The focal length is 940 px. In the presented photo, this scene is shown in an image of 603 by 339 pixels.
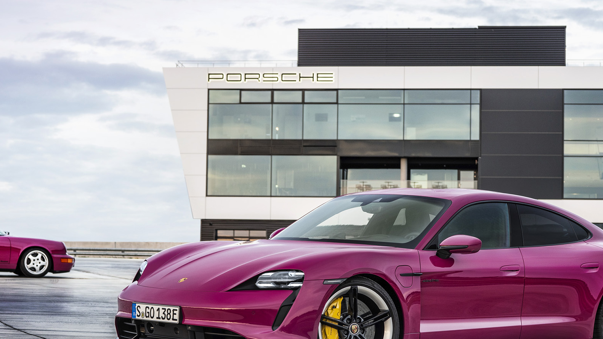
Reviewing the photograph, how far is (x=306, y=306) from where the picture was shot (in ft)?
21.8

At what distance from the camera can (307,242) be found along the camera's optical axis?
7601 mm

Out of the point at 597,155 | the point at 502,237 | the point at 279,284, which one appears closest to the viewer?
the point at 279,284

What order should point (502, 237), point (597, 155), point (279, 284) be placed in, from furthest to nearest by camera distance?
point (597, 155) > point (502, 237) > point (279, 284)

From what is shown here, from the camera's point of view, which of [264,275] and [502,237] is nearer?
[264,275]

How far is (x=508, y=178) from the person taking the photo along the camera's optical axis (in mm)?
48999

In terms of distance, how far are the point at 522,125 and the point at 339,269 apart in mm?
43525

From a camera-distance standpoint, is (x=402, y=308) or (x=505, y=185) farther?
(x=505, y=185)

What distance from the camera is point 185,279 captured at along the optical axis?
695cm

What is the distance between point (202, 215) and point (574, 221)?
4136 centimetres

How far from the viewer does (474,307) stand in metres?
7.49

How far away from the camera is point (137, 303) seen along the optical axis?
7.08 meters

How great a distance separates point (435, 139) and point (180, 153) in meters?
13.4

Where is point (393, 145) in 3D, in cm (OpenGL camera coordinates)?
(475, 124, -4908)

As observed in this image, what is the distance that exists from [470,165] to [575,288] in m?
42.4

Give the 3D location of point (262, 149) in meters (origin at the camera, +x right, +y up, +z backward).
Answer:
(-2.05, 1.02, -49.31)

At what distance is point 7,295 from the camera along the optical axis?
1497 centimetres

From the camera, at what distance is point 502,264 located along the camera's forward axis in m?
7.75

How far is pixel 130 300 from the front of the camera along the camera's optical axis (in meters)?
7.17

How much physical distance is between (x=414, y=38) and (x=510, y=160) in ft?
27.0

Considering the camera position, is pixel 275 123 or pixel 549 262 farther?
pixel 275 123

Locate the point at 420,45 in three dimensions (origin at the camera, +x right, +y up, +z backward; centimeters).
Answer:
(633, 654, -5054)

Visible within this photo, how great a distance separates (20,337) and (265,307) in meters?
3.72
